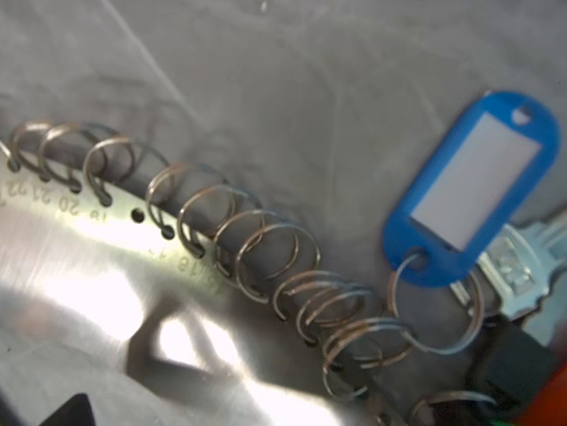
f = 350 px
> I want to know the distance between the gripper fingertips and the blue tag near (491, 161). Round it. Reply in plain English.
The distance from the fingertips to the blue tag near (491, 161) is 0.08 meters.
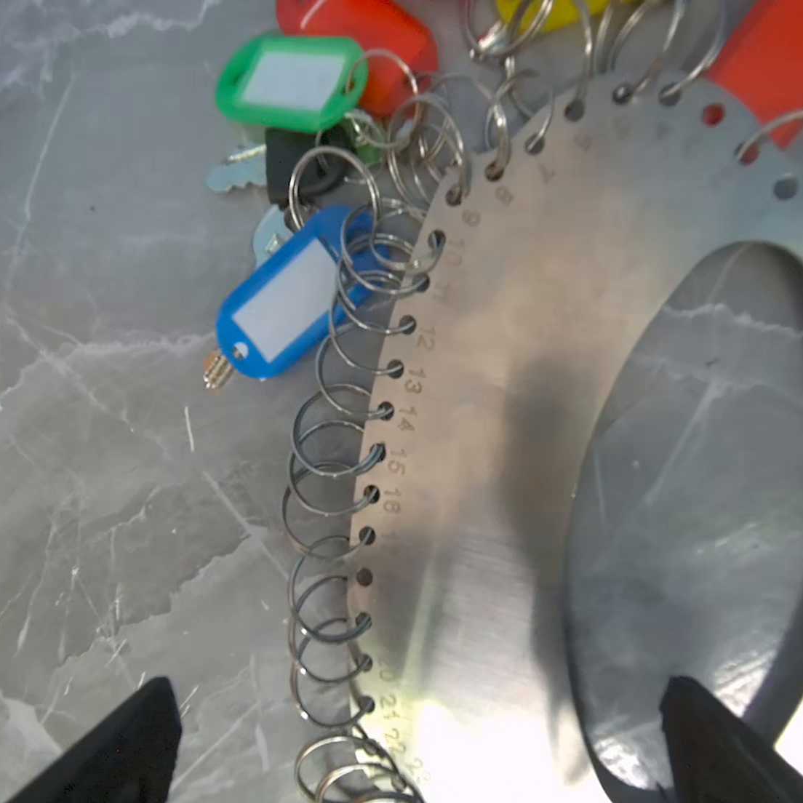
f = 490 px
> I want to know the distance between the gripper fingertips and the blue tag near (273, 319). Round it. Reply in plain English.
The distance from the fingertips to the blue tag near (273, 319) is 0.09 meters.
